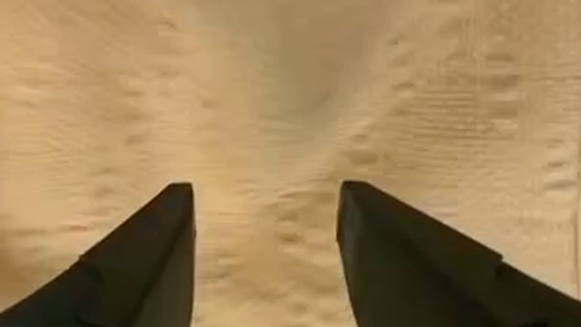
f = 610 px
Pixel (193, 243) and pixel (578, 98): which is further from the camera?

That's pixel (578, 98).

Tell me the distance from the viewpoint to pixel (284, 189).

0.169 m or so.

From where this photo was taken, how far away is pixel (251, 316)?

The depth is 0.179 m.

Depth of pixel (507, 223) from the viewer?

It's roughly 0.157 m from the lens.

